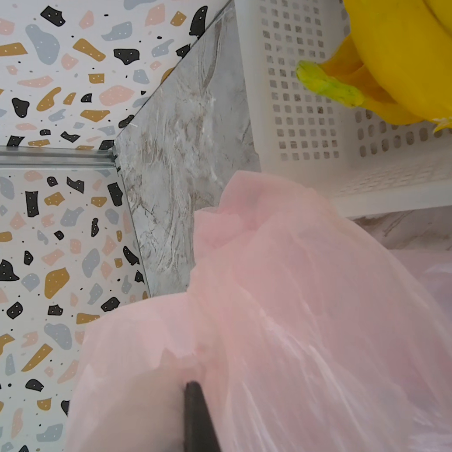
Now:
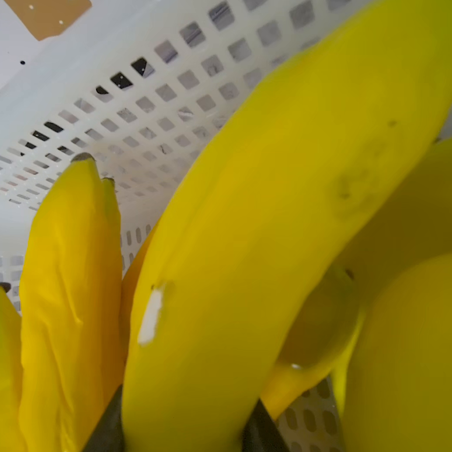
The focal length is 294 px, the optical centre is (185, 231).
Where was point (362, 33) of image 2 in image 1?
out of view
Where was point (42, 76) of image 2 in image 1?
out of view
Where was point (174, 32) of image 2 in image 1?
out of view
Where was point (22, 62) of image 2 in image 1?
out of view
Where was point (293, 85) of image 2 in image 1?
out of view
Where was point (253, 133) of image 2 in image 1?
out of view
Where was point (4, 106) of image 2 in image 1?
out of view
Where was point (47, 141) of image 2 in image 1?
out of view
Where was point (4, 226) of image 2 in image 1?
out of view
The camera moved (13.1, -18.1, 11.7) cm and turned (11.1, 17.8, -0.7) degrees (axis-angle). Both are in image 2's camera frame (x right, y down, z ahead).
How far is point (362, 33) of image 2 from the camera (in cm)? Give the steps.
Match in image 1: out of view, so can't triangulate
Estimated depth ≈ 5.8 cm
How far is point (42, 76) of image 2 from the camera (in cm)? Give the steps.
Match in image 1: out of view, so can't triangulate
Estimated depth ≈ 11.2 cm
